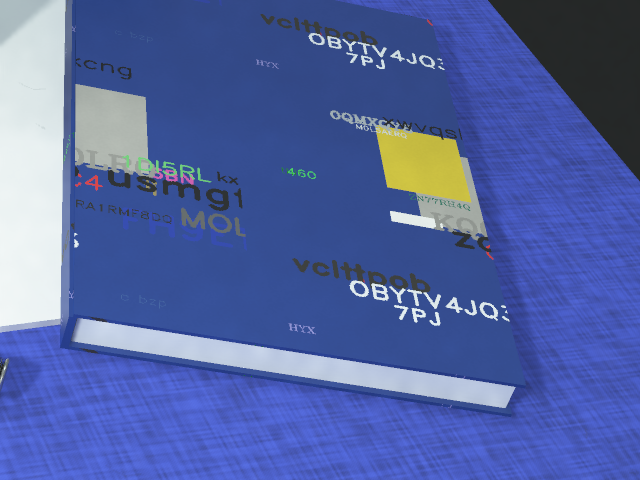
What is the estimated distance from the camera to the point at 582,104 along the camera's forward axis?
6.713ft

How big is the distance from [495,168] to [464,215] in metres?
0.054

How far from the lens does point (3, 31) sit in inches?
22.32

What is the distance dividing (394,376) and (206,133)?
0.096 m

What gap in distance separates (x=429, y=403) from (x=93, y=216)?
100mm

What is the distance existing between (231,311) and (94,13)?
0.132m

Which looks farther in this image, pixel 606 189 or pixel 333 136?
pixel 606 189

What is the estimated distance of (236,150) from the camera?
0.534 m

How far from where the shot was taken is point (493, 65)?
2.105 ft

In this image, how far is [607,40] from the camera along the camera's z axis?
217.6 centimetres

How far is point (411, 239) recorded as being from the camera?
1.724ft

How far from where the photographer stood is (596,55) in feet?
7.023

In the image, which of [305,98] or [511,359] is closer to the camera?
[511,359]

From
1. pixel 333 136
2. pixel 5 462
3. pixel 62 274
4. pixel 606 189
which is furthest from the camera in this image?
pixel 606 189

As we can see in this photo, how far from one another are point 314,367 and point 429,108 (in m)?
0.128

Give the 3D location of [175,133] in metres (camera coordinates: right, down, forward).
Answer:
(-0.040, -0.030, 0.532)

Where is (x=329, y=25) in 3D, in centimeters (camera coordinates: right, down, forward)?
(0.3, -6.8, 60.3)

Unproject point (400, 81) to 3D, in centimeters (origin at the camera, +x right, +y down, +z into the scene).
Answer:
(2.5, -4.9, 58.9)

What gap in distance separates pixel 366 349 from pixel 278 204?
0.190 ft

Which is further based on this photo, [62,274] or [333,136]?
[333,136]

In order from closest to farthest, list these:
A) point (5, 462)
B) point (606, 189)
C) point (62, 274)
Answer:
point (5, 462), point (62, 274), point (606, 189)

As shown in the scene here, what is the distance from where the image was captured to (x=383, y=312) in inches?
19.55

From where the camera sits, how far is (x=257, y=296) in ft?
1.596
